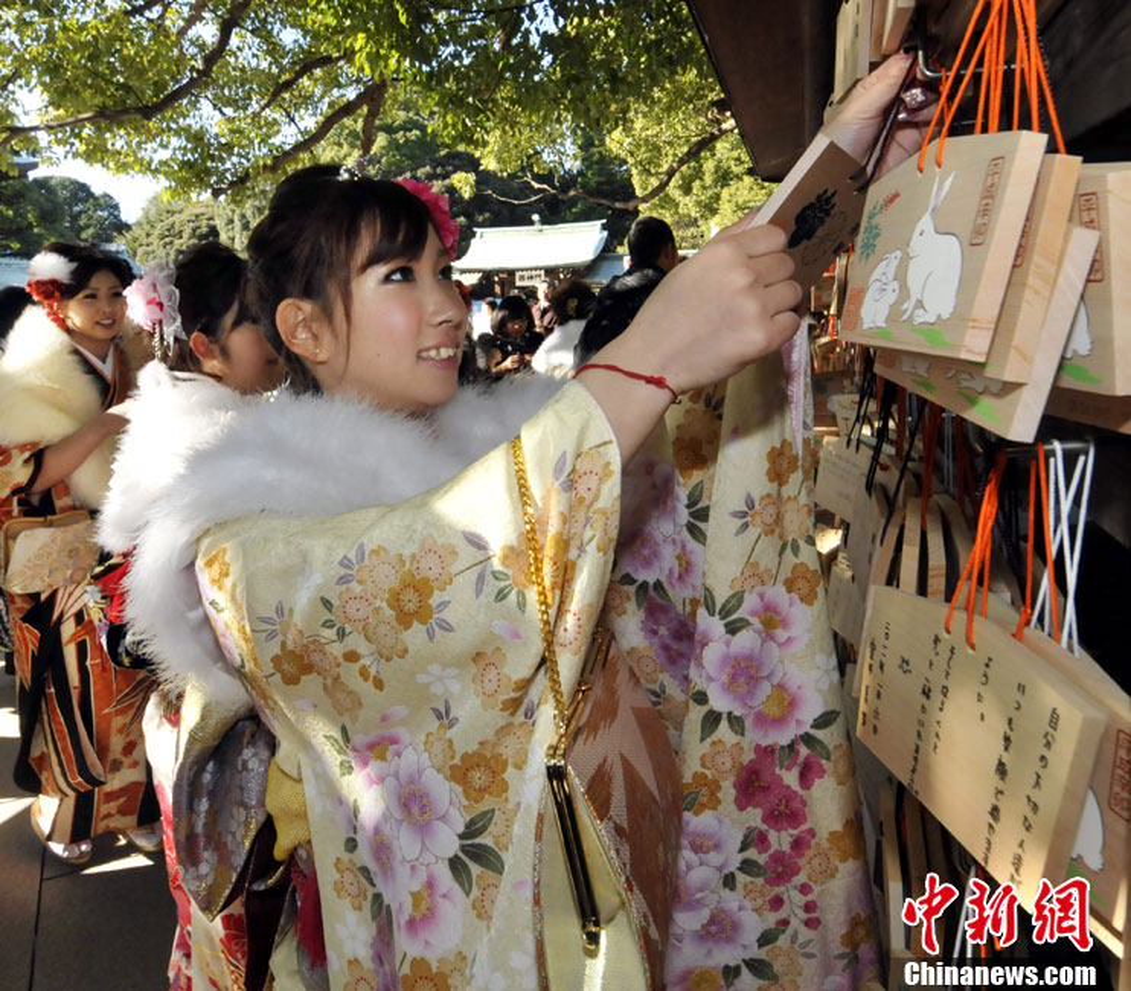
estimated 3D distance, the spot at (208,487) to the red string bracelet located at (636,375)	13.3 inches
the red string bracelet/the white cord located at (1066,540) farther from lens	The red string bracelet
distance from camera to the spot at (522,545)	31.7 inches
